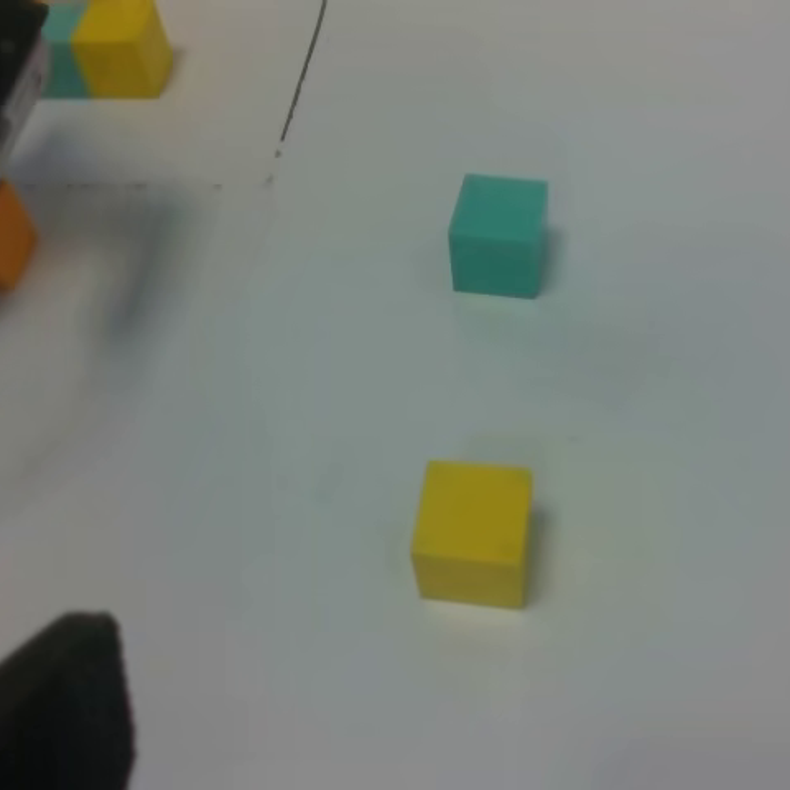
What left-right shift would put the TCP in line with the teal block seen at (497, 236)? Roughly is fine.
2 cm right
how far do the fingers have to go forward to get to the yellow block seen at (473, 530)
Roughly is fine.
18 cm
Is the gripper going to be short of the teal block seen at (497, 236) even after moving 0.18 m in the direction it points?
yep
